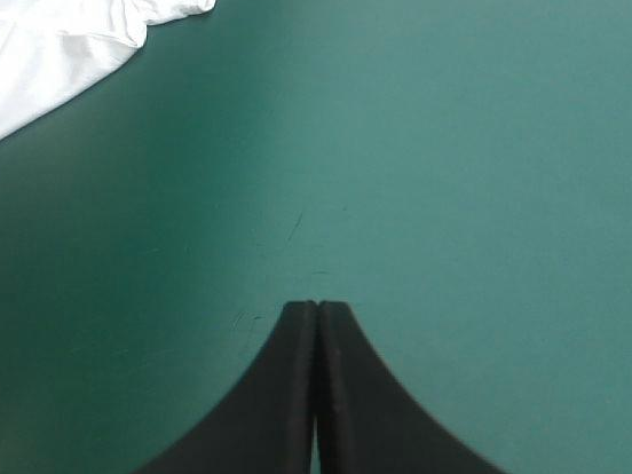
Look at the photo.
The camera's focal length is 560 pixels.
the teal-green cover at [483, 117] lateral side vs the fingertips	right
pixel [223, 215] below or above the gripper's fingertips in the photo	above
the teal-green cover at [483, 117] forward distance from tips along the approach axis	370 mm
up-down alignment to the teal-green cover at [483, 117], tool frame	down 37 mm
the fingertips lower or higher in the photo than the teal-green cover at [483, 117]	lower
